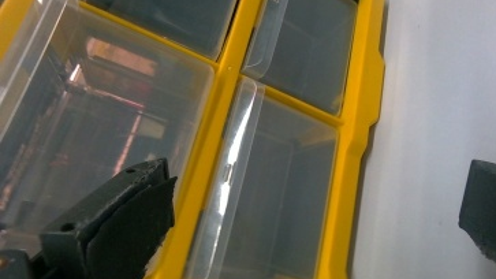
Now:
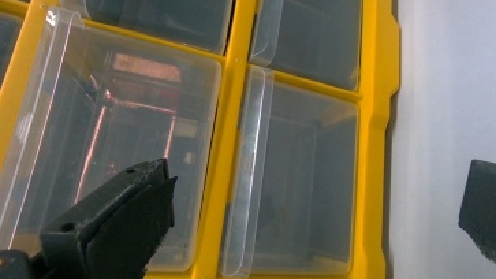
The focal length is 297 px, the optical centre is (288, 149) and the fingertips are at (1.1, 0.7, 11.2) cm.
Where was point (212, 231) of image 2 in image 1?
[181, 238]
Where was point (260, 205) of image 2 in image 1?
[235, 215]
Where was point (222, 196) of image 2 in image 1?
[196, 202]
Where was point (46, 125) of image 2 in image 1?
[19, 103]
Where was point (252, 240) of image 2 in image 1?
[222, 250]
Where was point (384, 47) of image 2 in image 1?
[369, 80]
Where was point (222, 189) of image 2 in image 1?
[197, 195]
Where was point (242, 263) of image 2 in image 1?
[209, 274]
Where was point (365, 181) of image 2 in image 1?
[337, 204]
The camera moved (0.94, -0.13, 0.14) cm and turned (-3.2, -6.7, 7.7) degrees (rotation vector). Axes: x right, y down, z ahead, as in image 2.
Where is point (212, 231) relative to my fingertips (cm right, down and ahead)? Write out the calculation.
Same point in image 1: (181, 238)
Lens distortion: small
Corrected for the turn = (181, 238) rotated by (3.2, 6.7, -7.7) degrees = (231, 228)
Disparity in x = 231 − 212 = 19 px
Pixels from centre = 231 − 288 = -57 px
Depth = (focal length × move right − pixels from centre × move ahead) / disparity = (297 × 0.94 − (-57) × 0.14) / 19 = (279.18 − (-7.98)) / 19 = 287.16 / 19 = 15.1 cm
Right of the camera = (x − centre x) × depth / focal length = (212 − 288) × 15.1 / 297 = -3.9 cm
Down from the camera = (y − centre y) × depth / focal length = (231 − 149) × 15.1 / 297 = 4.2 cm
From the fingertips = (right, down, depth) − fingertips = (-3.9, 4.2, 15.1) − (1.1, 0.7, 11.2) = (-5.0, 3.5, 3.9) cm
Between the fingers? no
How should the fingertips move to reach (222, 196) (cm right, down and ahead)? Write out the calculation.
Same point in image 1: (196, 202)
Lens distortion: small
Corrected for the turn = (196, 202) rotated by (3.2, 6.7, -7.7) degrees = (240, 193)
Disparity in x = 240 − 222 = 18 px
Pixels from centre = 240 − 288 = -48 px
Depth = (focal length × move right − pixels from centre × move ahead) / disparity = (297 × 0.94 − (-48) × 0.14) / 18 = (279.18 − (-6.72)) / 18 = 285.9 / 18 = 15.9 cm
Right of the camera = (x − centre x) × depth / focal length = (222 − 288) × 15.9 / 297 = -3.5 cm
Down from the camera = (y − centre y) × depth / focal length = (196 − 149) × 15.9 / 297 = 2.5 cm
From the fingertips = (right, down, depth) − fingertips = (-3.5, 2.5, 15.9) − (1.1, 0.7, 11.2) = (-4.6, 1.8, 4.7) cm
Between the fingers? no
